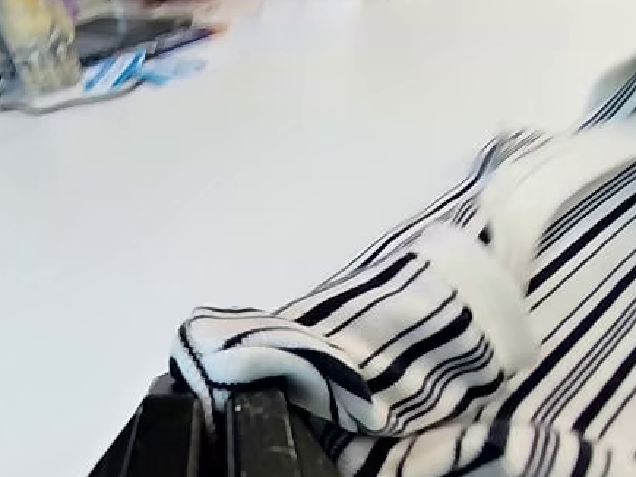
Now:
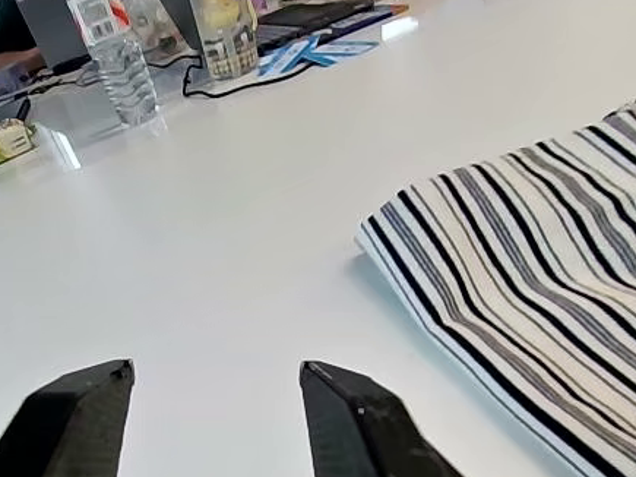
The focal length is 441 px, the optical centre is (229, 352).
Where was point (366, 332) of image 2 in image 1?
hidden
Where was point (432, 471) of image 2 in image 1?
on the gripper
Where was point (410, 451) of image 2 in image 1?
on the gripper
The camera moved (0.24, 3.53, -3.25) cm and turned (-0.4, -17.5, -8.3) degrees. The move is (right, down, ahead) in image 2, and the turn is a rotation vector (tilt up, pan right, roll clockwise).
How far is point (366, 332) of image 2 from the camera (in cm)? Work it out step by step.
Match in image 1: hidden, so can't triangulate
Estimated depth ≈ 21.6 cm
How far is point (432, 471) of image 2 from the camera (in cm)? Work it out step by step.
Match in image 1: it moves with the camera, so can't triangulate
Estimated depth ≈ 6.1 cm
